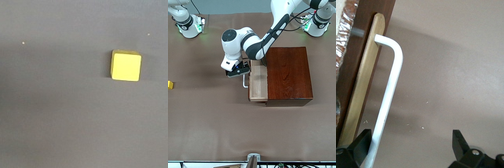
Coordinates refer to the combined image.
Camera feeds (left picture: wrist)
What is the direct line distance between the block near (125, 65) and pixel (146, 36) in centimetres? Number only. 8.1
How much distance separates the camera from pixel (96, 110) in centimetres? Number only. 63.5
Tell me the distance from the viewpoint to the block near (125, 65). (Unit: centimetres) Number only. 55.9
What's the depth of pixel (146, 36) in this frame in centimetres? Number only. 59.3
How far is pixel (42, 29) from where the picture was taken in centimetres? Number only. 59.6
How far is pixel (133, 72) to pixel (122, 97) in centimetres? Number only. 8.2
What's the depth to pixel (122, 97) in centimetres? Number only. 62.6
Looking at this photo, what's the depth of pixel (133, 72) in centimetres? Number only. 56.2
